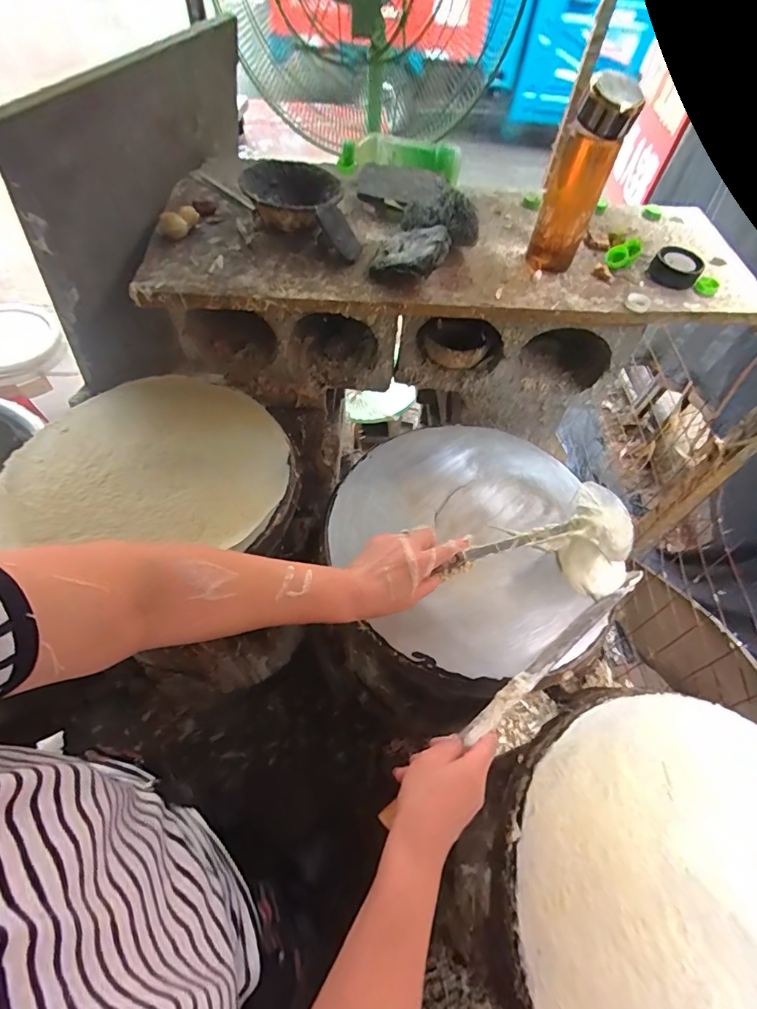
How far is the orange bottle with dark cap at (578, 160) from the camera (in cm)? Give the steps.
Opposite edges: (624, 75), (536, 269)
Real span ≈ 27.8 cm
Apparent span = √((624 - 536)² + (269 - 75)²) = 213 px
Focal length ≈ 460 px
Distance = focal length × real span / apparent span = 460 × 27.8 / 213 = 60.0 cm
